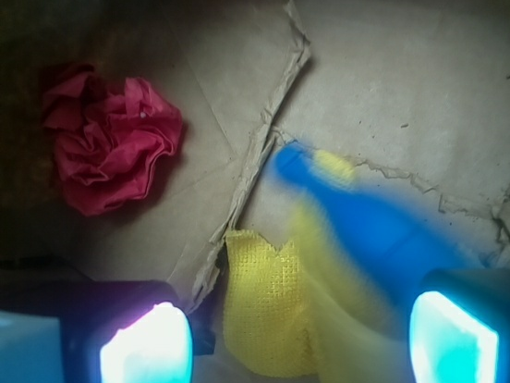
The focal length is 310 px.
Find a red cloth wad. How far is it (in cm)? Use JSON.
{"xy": [106, 143], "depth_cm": 12.4}
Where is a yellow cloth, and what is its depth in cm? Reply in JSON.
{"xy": [267, 308], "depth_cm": 12.1}
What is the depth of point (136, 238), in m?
0.143
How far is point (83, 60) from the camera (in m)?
0.145
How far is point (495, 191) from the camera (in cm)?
12.0
